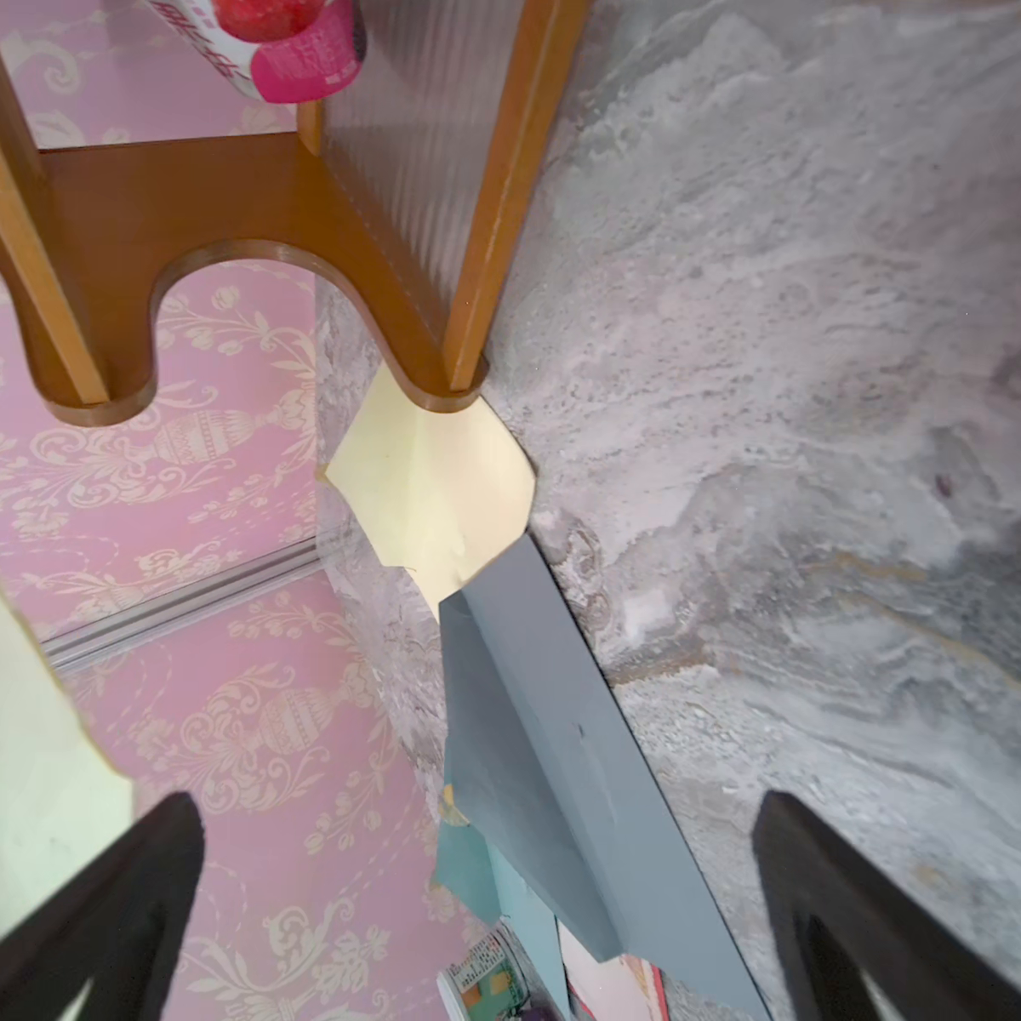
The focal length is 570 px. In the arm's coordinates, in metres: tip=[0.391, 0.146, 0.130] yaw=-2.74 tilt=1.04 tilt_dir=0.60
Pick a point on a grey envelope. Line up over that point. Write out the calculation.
Grey envelope: pixel (559, 795)
Spot straight below the gripper: (881, 569)
Gap right in the image ≈ -0.094 m
Gap up in the image ≈ -0.254 m
Image right, in the arm's axes = (cos(yaw), sin(yaw)) = (cos(-2.74), sin(-2.74)) = (-0.920, -0.391)
Image up, in the arm's axes = (-sin(yaw), cos(yaw)) = (0.391, -0.920)
Move = gap right · image right + gap up · image up = -0.094 · (-0.920, -0.391) + (-0.254) · (0.391, -0.920) = (-0.013, 0.270) m
New position = tip + move = (0.391, 0.146) + (-0.013, 0.270) = (0.378, 0.416) m
Distance to move = √((-0.013)² + 0.270²) = 0.270 m
Lined up before moving (within 0.02 m)? 0.270 ≥ 0.02, so no
